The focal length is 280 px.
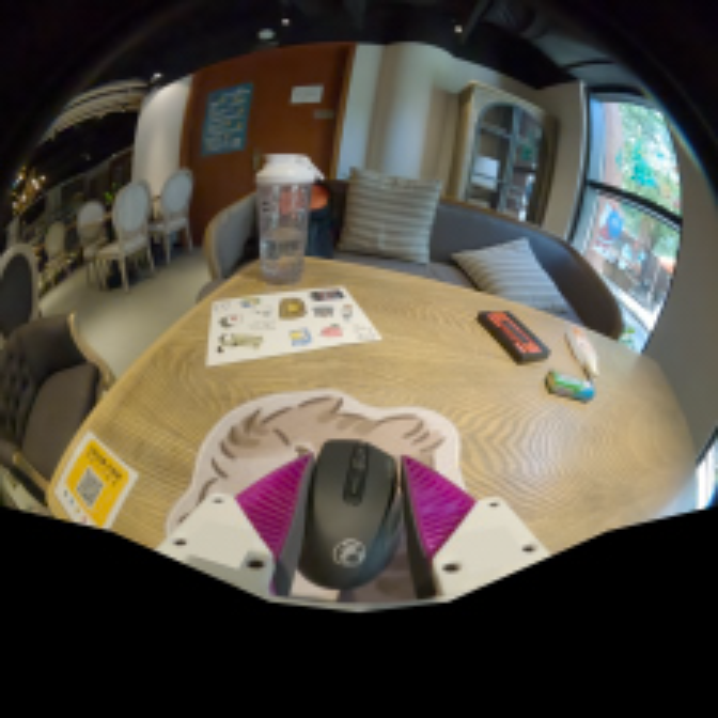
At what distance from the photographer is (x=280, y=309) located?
0.40 meters

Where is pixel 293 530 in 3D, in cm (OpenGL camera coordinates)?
(-2.4, -6.4, -8.7)

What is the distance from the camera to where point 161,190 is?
1823 millimetres

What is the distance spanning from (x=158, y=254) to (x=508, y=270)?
138.55 inches

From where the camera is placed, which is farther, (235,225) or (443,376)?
(235,225)

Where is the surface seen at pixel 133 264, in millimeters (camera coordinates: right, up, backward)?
(-2468, 1019, -2147)

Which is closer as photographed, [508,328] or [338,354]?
[338,354]

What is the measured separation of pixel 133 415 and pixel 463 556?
315 millimetres

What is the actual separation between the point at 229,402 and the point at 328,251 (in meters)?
1.07

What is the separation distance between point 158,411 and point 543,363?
0.52 m

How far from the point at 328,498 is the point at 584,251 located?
2475 mm

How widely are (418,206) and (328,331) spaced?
1.06m

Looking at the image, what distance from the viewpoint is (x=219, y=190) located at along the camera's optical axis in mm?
2405

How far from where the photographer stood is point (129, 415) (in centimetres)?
21.9

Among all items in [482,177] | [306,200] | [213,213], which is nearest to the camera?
[306,200]

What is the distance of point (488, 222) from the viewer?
1180 millimetres

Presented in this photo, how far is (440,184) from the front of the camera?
112.5 centimetres

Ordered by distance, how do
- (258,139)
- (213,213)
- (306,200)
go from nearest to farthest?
(306,200), (258,139), (213,213)

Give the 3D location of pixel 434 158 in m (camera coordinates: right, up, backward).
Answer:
(0.683, 1.819, -2.013)

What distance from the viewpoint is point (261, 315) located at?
385 millimetres

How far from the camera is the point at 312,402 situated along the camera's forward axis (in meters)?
0.27

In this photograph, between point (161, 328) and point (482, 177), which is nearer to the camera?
point (161, 328)

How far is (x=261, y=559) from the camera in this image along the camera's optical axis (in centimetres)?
6.5
